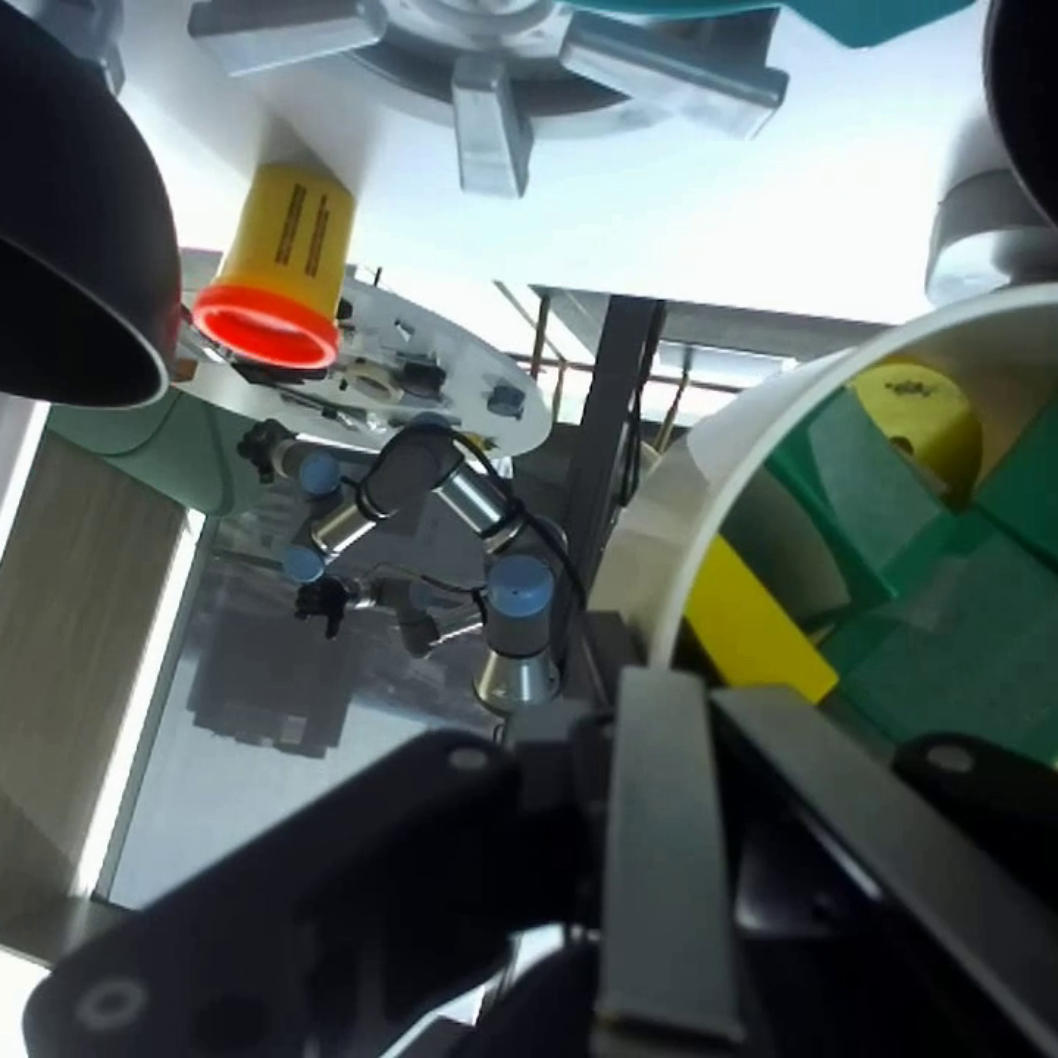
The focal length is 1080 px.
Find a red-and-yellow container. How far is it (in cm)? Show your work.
Position in the image: (268, 303)
Endpoints: (261, 360), (285, 164)
Apparent size = √((285 - 261)² + (360 - 164)²) = 197 px
Physical size ≈ 6.9 cm
Distance = focal length × physical size / apparent size = 1080 × 6.9 / 197 = 37.8 cm
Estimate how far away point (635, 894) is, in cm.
8.9
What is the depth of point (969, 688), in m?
0.173
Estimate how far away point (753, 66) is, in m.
0.233
